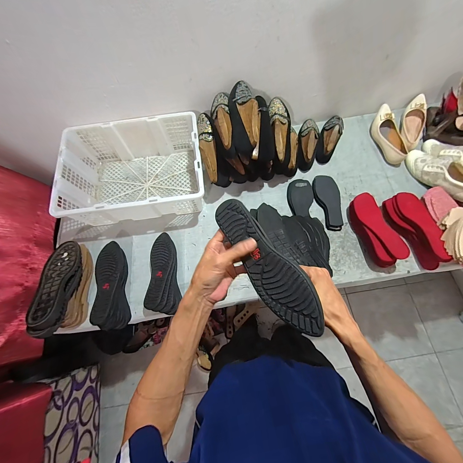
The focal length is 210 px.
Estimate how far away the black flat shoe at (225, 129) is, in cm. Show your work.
Opposite edges: (222, 92), (230, 158)
True span across the line of sight ≈ 21.4 cm
Apparent span = √((230 − 222)² + (158 − 92)²) = 66 px
Distance from the camera = focal length × true span ÷ apparent span = 210 × 21.4 ÷ 66 = 68.1 cm
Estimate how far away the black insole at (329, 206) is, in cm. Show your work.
Opposite edges: (323, 175), (332, 231)
True span across the line of sight ≈ 20.7 cm
Apparent span = √((332 − 323)² + (231 − 175)²) = 57 px
Distance from the camera = focal length × true span ÷ apparent span = 210 × 20.7 ÷ 57 = 76.3 cm
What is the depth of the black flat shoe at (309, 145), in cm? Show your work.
Opposite edges: (308, 119), (307, 171)
True span across the line of sight ≈ 20.8 cm
Apparent span = √((308 − 307)² + (171 − 119)²) = 52 px
Distance from the camera = focal length × true span ÷ apparent span = 210 × 20.8 ÷ 52 = 84.0 cm
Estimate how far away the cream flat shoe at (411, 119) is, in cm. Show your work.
Opposite edges: (419, 94), (407, 151)
True span across the line of sight ≈ 23.4 cm
Apparent span = √((419 − 407)² + (151 − 94)²) = 58 px
Distance from the camera = focal length × true span ÷ apparent span = 210 × 23.4 ÷ 58 = 84.7 cm
